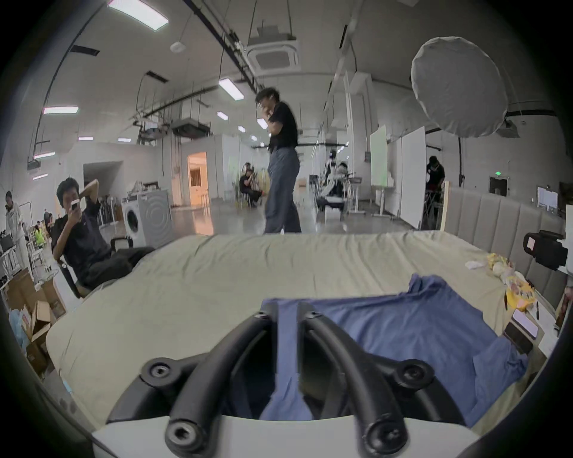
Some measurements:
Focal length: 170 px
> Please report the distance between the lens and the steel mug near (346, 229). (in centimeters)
No steel mug in this image
